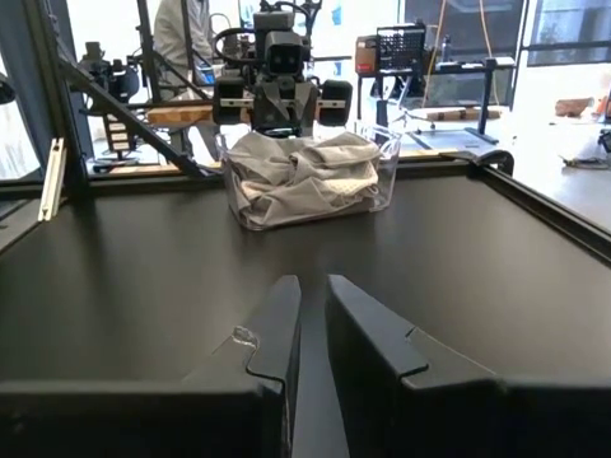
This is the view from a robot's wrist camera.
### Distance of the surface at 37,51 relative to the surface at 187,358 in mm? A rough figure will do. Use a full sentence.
In the real scene, the surface at 187,358 and the surface at 37,51 are separated by 597 millimeters, point to point.

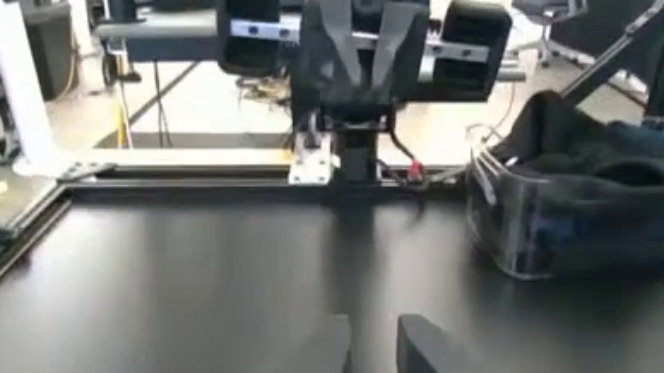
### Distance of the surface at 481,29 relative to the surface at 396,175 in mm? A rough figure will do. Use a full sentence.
In the real scene, the surface at 396,175 and the surface at 481,29 are separated by 343 millimeters, point to point.

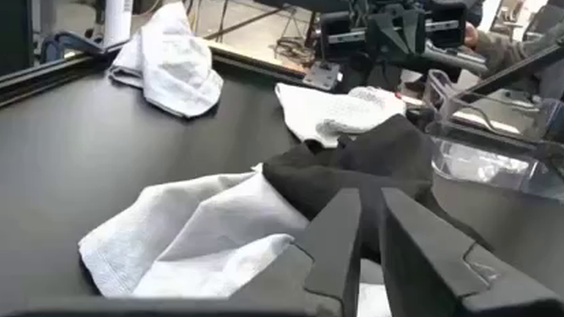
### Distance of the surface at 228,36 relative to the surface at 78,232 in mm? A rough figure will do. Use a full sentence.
In the real scene, the surface at 78,232 and the surface at 228,36 are separated by 3434 millimeters, point to point.

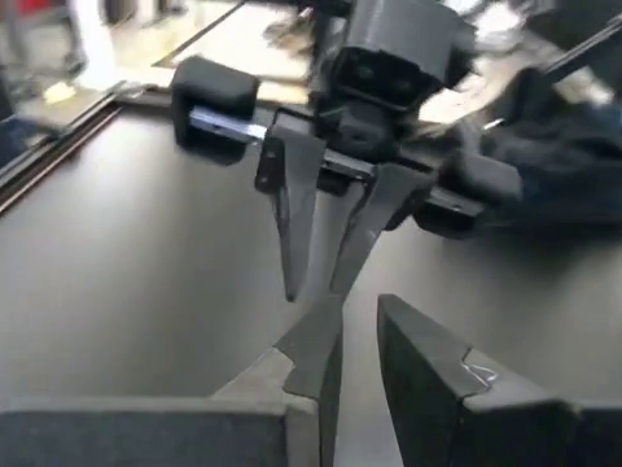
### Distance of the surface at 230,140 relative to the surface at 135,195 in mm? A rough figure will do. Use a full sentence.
In the real scene, the surface at 135,195 and the surface at 230,140 are separated by 261 millimeters, point to point.

